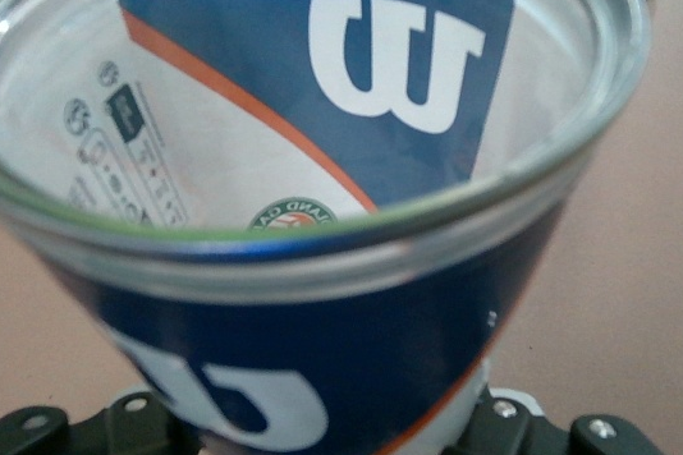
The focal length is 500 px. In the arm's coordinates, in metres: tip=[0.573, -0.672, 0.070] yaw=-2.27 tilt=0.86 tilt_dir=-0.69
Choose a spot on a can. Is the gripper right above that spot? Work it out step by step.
Can: pixel (289, 119)
Going straight down, the gripper lands at: (346, 445)
Error right in the picture ≈ -0.013 m
Error up in the picture ≈ 0.065 m
Picture right, in the arm's axes = (cos(yaw), sin(yaw)) = (cos(-2.27), sin(-2.27)) = (-0.644, -0.765)
Picture up, in the arm's axes = (-sin(yaw), cos(yaw)) = (0.765, -0.644)
Move = error right × picture right + error up × picture up = -0.013 × (-0.644, -0.765) + 0.065 × (0.765, -0.644) = (0.058, -0.032) m
Target = tip + move = (0.573, -0.672) + (0.058, -0.032) = (0.631, -0.704) m
Length of the move = √(0.058² + (-0.032)²) = 0.066 m
Lined up (within 0.02 m)? 0.066 ≥ 0.02, so no
